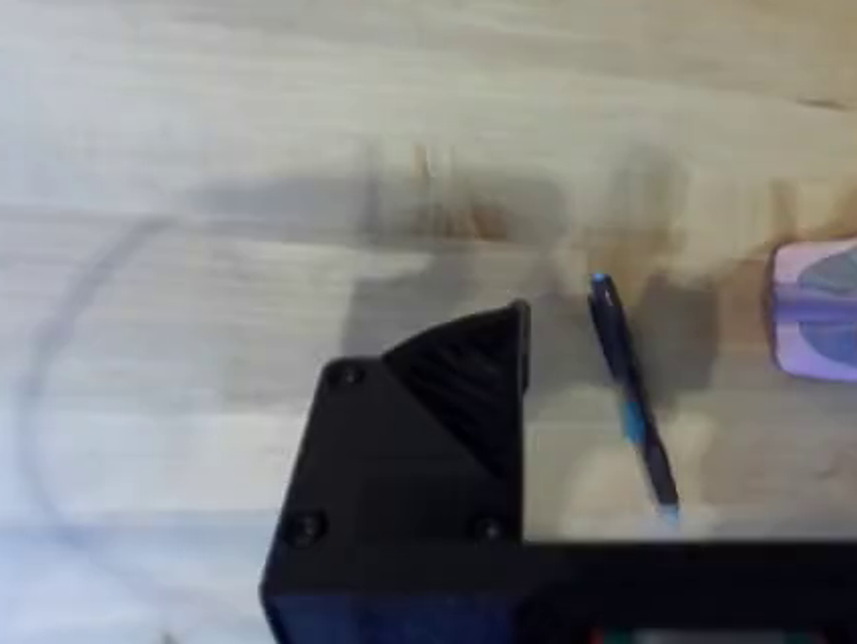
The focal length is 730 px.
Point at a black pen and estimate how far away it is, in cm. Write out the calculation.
Position in the image: (630, 389)
Opposite edges: (596, 275), (668, 516)
Apparent size = sqrt((668 - 596)^2 + (516 - 275)^2) = 252 px
True size: about 13.5 cm
Depth = focal length * true size / apparent size = 730 * 13.5 / 252 = 39.1 cm
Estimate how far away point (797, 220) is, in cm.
41.3
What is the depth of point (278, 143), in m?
0.351
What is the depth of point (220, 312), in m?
0.342
